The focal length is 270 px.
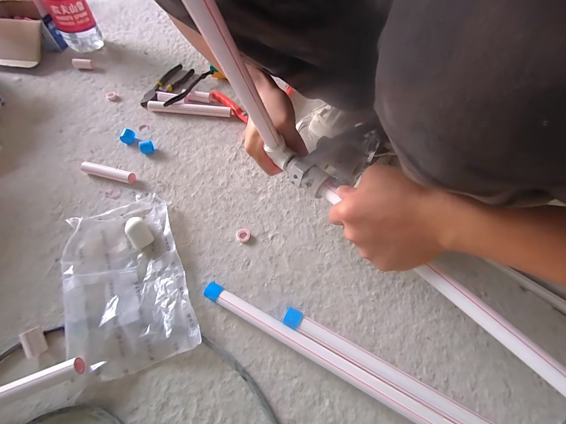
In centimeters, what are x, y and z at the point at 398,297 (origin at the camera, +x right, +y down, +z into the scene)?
(16.7, 12.4, 38.9)

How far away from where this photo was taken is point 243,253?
0.41 metres

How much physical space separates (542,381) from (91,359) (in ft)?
1.82

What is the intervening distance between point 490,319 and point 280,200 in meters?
0.31

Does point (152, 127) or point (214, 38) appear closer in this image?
point (214, 38)

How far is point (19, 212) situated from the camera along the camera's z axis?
42.9cm

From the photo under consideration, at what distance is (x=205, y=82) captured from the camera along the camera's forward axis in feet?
2.06

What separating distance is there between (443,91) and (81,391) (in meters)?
0.44

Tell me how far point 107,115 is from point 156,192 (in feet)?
0.83

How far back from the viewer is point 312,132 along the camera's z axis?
48.3 centimetres

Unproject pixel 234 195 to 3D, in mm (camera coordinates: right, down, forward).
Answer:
(-87, -30, 467)

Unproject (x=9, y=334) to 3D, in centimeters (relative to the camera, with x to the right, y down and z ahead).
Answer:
(-35.5, 15.9, 33.5)

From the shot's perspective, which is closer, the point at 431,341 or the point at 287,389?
the point at 287,389

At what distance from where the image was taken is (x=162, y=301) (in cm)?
36.2

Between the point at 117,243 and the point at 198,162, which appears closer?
the point at 117,243

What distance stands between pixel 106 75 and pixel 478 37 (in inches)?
31.07

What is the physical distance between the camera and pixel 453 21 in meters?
0.07

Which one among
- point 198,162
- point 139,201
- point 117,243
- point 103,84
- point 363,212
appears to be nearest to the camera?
point 363,212

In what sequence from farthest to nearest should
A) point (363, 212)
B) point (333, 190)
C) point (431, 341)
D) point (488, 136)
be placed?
point (431, 341)
point (333, 190)
point (363, 212)
point (488, 136)

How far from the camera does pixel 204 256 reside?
0.41 m

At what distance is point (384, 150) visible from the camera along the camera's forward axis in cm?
42.4

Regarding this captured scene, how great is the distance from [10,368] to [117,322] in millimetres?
131

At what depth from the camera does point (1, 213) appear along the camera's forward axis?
1.393 feet
